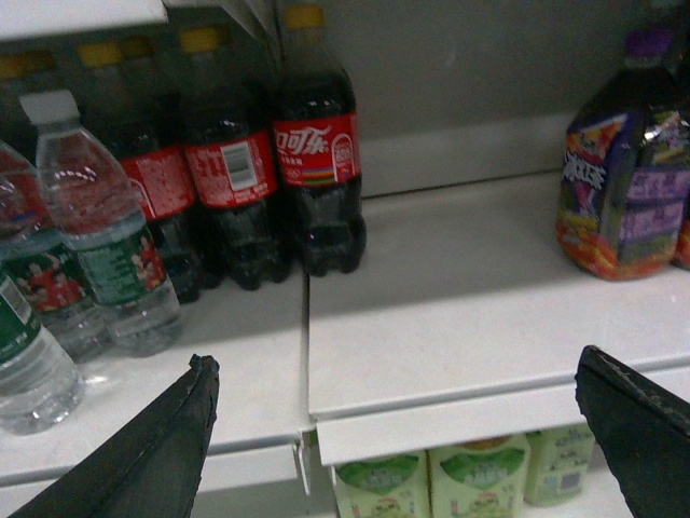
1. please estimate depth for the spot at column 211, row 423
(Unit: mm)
Around 95 mm.
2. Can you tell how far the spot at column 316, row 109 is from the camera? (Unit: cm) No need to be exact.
It's 36 cm away.
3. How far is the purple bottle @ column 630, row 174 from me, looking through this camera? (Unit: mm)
That's 334 mm.
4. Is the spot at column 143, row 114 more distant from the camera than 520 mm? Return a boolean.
false
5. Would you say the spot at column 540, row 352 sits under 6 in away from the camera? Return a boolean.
false
